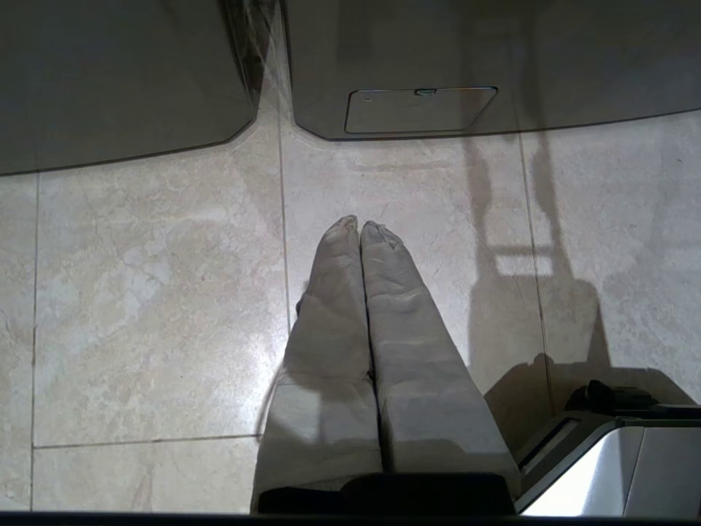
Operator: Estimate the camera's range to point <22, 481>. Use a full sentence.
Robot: In camera coordinates, point <22, 481> has a depth of 57.2 centimeters.
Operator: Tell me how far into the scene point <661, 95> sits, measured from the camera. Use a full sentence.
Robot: In this image, the depth of point <661, 95> is roughly 61.3 centimeters.
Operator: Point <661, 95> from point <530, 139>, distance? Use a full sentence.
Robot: In the real scene, point <661, 95> and point <530, 139> are separated by 15.1 centimeters, point to point.
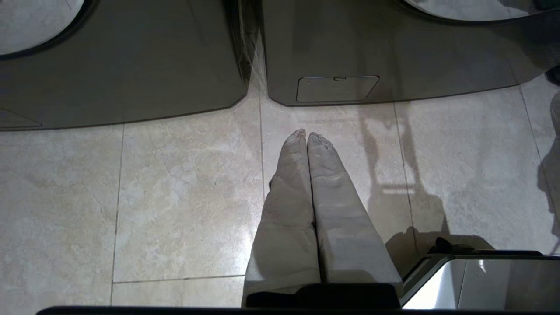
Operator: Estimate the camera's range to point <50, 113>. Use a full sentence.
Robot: In camera coordinates, point <50, 113> has a depth of 59.5 centimeters.
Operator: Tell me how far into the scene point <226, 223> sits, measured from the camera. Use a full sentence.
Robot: In this image, the depth of point <226, 223> is roughly 64.3 centimeters.
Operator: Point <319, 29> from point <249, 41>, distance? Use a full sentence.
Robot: In the real scene, point <319, 29> and point <249, 41> are separated by 32.6 centimeters, point to point.
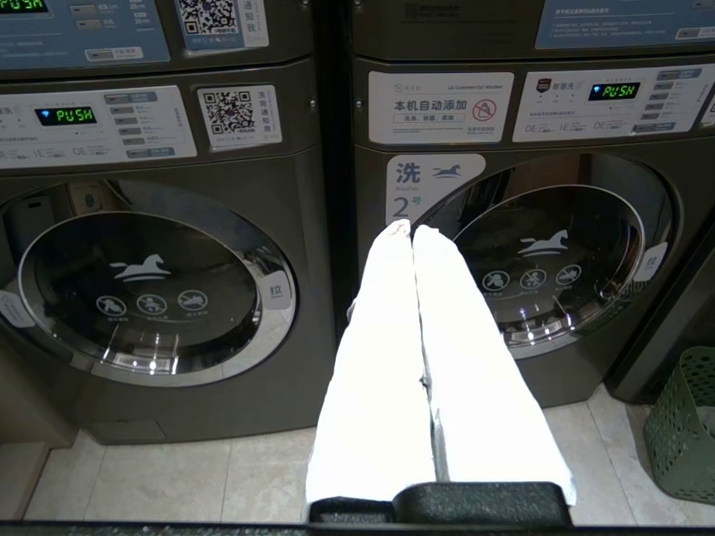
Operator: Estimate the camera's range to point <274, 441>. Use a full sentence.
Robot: In camera coordinates, point <274, 441> has a depth of 130.8 centimeters.
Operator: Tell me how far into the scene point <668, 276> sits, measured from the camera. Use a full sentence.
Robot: In this image, the depth of point <668, 276> is roughly 103.2 centimeters.
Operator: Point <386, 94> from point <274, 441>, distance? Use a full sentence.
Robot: In the real scene, point <386, 94> and point <274, 441> are separated by 98.6 centimeters, point to point.
